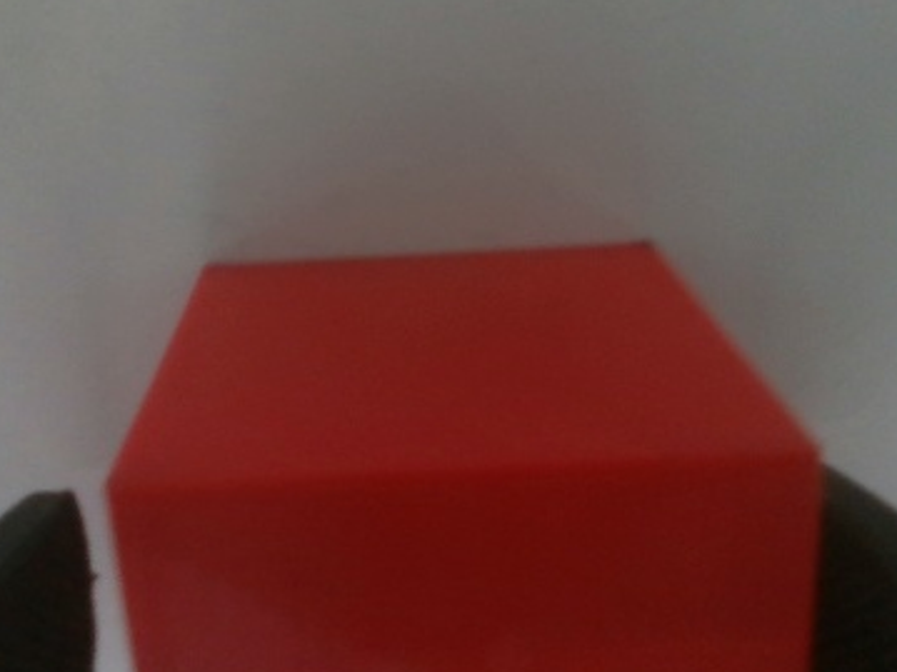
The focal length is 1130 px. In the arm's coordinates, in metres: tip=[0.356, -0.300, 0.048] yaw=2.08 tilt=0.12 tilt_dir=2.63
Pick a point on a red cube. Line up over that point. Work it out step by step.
Red cube: at (468, 473)
Where the gripper would land: (441, 572)
Gap right in the picture ≈ 0.001 m
Gap up in the picture ≈ 0.021 m
Picture right, in the arm's axes = (cos(yaw), sin(yaw)) = (cos(2.08), sin(2.08)) = (-0.487, 0.873)
Picture up, in the arm's axes = (-sin(yaw), cos(yaw)) = (-0.873, -0.487)
Move = gap right × picture right + gap up × picture up = 0.001 × (-0.487, 0.873) + 0.021 × (-0.873, -0.487) = (-0.019, -0.009) m
Goal = tip + move = (0.356, -0.300) + (-0.019, -0.009) = (0.337, -0.309) m
Length of the move = √((-0.019)² + (-0.009)²) = 0.021 m
Already lined up (within 0.02 m)? 0.021 ≥ 0.02, so no
